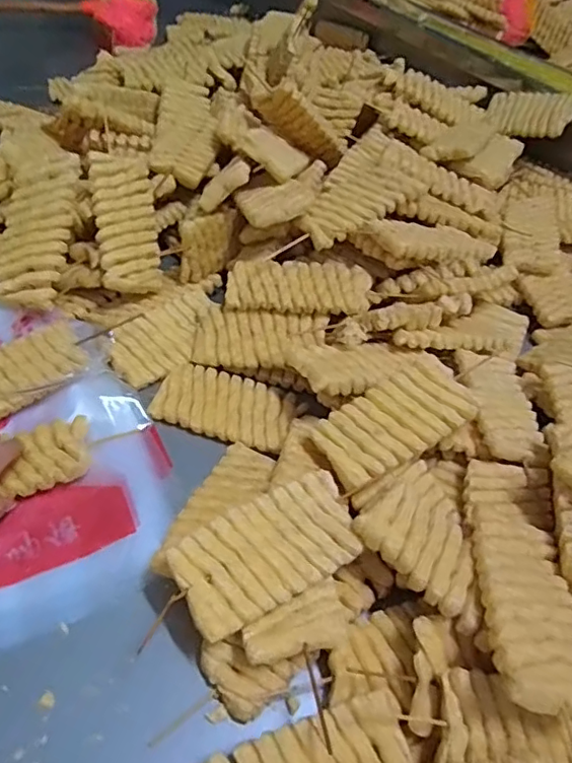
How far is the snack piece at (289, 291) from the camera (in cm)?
65.7
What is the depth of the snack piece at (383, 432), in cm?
53.5
